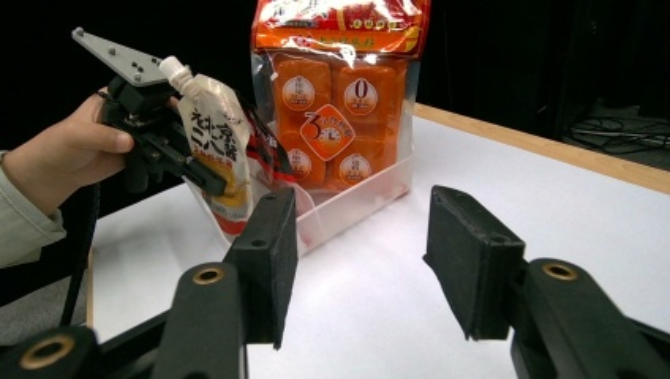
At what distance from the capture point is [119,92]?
31.2 cm

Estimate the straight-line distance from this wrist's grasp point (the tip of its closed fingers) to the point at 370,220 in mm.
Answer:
266

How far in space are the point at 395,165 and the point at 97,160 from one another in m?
0.312

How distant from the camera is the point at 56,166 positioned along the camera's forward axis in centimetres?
33.5

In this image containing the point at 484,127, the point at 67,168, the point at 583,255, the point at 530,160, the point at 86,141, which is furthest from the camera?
the point at 484,127

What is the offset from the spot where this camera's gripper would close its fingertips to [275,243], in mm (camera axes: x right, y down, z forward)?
(-22, 6, -36)

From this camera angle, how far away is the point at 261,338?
0.253ft

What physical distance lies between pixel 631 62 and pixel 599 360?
2.245m

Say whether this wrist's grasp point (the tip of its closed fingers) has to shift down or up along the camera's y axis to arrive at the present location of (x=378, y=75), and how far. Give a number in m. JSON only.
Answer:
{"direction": "up", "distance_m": 0.123}

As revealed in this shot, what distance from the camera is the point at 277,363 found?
256 mm

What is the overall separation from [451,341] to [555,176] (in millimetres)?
245

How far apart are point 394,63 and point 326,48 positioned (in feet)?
0.236

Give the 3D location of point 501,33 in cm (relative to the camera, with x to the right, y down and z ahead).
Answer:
(69.1, -64.4, 141.1)

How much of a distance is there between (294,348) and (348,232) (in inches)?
5.24

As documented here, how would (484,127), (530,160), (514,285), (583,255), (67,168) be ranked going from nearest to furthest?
(514,285)
(583,255)
(67,168)
(530,160)
(484,127)

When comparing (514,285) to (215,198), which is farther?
(215,198)

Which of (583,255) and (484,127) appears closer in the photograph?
(583,255)

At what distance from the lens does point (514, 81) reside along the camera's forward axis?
58.54 inches

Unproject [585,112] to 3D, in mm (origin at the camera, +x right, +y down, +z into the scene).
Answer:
(1274, -389, 1730)

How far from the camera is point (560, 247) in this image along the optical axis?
0.979 ft

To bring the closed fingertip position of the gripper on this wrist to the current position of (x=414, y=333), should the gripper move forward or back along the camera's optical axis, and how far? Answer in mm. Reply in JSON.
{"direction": "forward", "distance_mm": 144}

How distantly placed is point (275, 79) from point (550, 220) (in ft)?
1.026

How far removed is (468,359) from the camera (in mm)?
234

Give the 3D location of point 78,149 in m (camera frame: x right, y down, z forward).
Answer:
(-0.243, -0.038, 0.323)

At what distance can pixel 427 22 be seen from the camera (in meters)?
0.337

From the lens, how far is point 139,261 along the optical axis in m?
0.387
